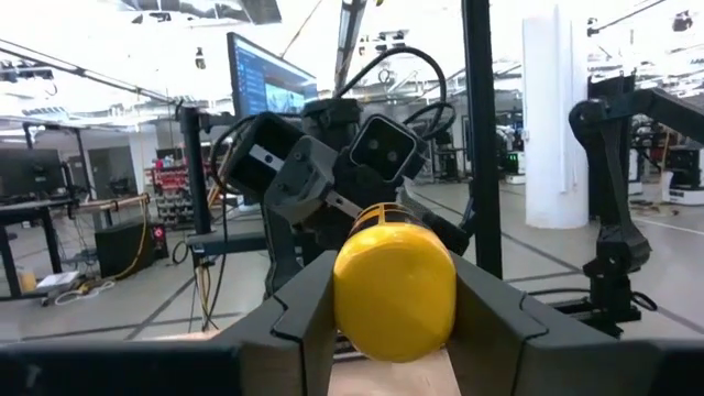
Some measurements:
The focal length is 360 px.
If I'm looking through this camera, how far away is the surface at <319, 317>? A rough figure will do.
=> About 70 millimeters
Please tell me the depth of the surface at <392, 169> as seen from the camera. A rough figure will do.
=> About 292 millimeters
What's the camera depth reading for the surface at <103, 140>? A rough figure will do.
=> About 5020 millimeters
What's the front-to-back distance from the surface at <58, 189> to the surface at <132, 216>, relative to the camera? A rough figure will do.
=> About 1099 millimeters
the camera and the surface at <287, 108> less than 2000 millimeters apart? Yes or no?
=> Yes
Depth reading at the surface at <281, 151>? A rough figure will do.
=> About 269 millimeters
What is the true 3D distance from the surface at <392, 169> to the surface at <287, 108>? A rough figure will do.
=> About 975 millimeters
